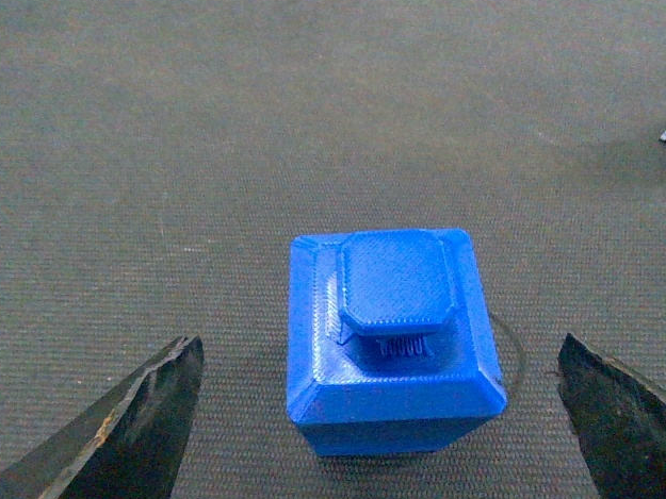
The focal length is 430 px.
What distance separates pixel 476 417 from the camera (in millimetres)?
90

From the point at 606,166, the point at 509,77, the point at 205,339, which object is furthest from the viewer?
the point at 509,77

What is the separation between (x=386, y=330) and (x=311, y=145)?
175 mm

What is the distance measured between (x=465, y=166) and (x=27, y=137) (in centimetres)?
24.8

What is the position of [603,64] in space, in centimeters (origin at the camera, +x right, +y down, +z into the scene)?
(17.6, -12.1, 27.7)

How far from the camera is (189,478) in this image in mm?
151

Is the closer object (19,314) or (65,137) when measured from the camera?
(19,314)

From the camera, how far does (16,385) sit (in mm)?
171

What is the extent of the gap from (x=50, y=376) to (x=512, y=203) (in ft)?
0.718

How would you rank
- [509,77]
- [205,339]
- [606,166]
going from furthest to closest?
[509,77] → [606,166] → [205,339]

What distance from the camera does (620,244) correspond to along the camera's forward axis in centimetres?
19.8

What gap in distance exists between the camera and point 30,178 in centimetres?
23.3

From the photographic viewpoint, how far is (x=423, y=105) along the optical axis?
0.258m

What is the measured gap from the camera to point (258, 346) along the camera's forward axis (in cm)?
17.6

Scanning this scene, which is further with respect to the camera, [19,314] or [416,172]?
[416,172]

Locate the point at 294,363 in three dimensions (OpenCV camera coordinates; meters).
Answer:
(-0.009, 0.026, 0.097)

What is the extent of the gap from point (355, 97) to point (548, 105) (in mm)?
115

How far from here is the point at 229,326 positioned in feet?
0.597

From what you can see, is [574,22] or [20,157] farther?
[574,22]

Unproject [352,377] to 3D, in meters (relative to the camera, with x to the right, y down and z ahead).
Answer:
(0.004, 0.027, 0.090)

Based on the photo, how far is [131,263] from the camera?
20.1 centimetres

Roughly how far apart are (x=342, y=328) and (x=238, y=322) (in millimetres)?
99

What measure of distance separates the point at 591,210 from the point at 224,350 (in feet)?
0.610
